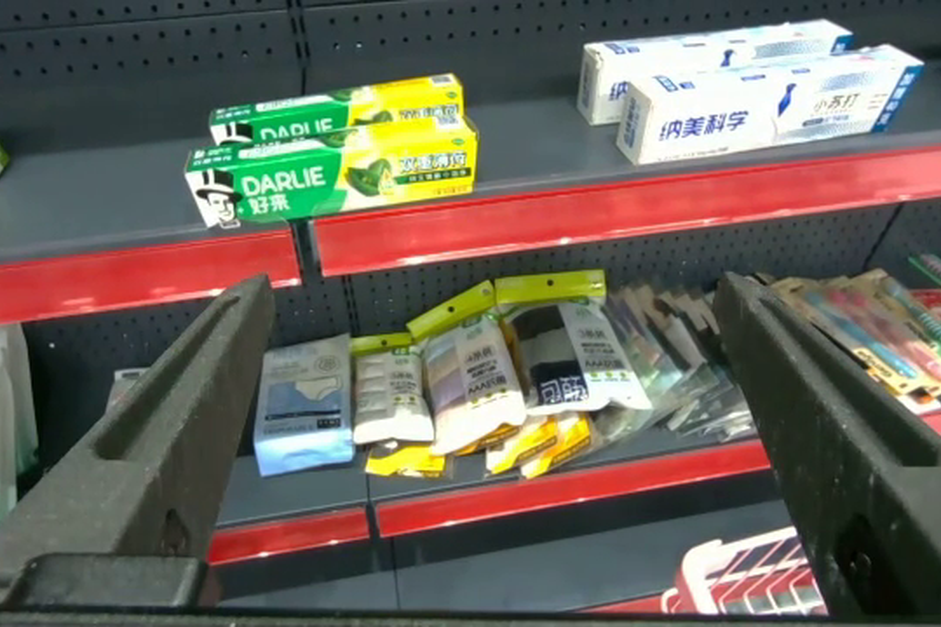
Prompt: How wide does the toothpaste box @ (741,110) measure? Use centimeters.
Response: It measures about 6.1 cm.

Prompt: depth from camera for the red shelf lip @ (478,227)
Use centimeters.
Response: Close to 40.1 cm.

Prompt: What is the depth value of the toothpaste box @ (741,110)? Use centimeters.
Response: 41.1 cm, roughly.

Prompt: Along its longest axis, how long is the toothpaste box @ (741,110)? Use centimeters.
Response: I'd guess 22.5 cm.

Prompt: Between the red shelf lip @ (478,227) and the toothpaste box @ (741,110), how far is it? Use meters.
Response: Just about 0.209 m.

